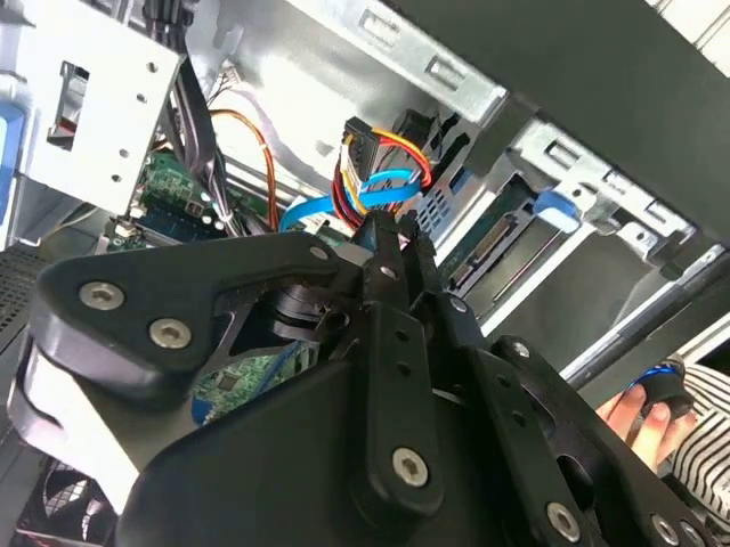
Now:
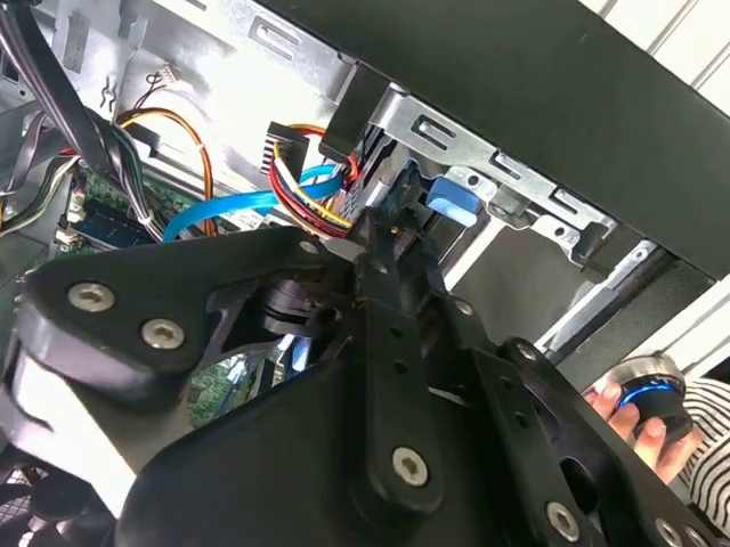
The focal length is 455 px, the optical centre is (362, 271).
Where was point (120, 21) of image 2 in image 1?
[216, 30]
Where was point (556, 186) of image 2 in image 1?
[653, 199]
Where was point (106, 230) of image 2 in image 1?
[168, 225]
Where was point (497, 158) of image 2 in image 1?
[609, 177]
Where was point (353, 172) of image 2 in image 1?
[426, 178]
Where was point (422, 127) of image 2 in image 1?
[553, 150]
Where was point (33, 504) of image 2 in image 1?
[90, 488]
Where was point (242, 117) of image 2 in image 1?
[301, 119]
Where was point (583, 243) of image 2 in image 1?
[661, 247]
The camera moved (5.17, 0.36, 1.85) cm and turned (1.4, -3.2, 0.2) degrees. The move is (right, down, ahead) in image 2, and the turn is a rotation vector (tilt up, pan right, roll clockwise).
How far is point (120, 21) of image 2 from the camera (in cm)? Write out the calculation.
In image 1: (216, 30)
Lens distortion: small
Without the rotation = (216, 30) rotated by (-1.4, 3.2, -0.2) degrees = (244, 48)
Disparity in x = 244 − 120 = 124 px
Pixels from centre = 244 − 362 = -118 px
Depth = (focal length × move right − pixels from centre × move ahead) ÷ disparity = (455 × 5.17 − (-118) × 1.85) ÷ 124 = (2352.35 − (-218.3)) ÷ 124 = 2570.65 ÷ 124 = 20.7 cm
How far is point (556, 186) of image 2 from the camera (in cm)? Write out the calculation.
In image 1: (653, 199)
Lens distortion: small
Without the rotation = (653, 199) rotated by (-1.4, 3.2, -0.2) degrees = (689, 207)
Disparity in x = 689 − 556 = 133 px
Pixels from centre = 689 − 362 = 327 px
Depth = (focal length × move right − pixels from centre × move ahead) ÷ disparity = (455 × 5.17 − 327 × 1.85) ÷ 133 = (2352.35 − 604.95) ÷ 133 = 1747.4 ÷ 133 = 13.1 cm
